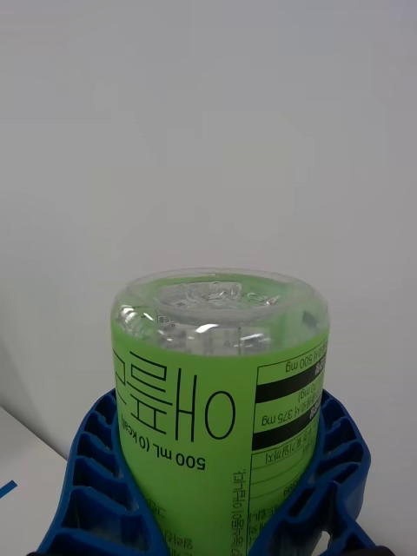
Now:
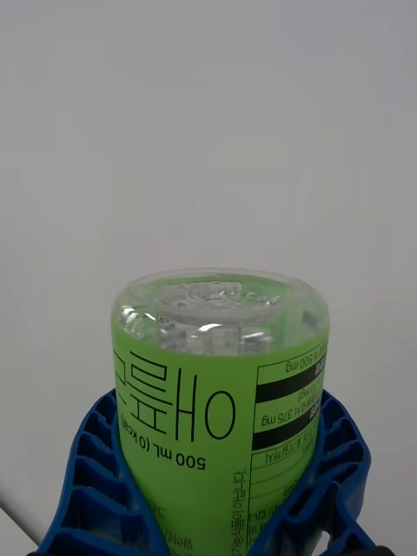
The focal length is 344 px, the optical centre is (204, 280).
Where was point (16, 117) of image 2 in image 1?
[61, 144]
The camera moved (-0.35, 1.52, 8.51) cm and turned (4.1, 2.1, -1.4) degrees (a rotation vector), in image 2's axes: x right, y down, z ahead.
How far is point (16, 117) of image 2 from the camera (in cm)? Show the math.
Same point in image 1: (61, 144)
Lens distortion: small
Corrected for the turn = (61, 144) rotated by (-4.1, -2.1, 1.4) degrees = (53, 166)
Shift in y = 166 - 117 = 49 px
Pixels from centre = 166 - 280 = -114 px
Depth = (focal length * move down - pixels from centre * move ahead) / shift = (344 * 1.52 - (-114) * 8.51) / 49 = (522.88 - (-970.14)) / 49 = 1493.02 / 49 = 30.5 cm
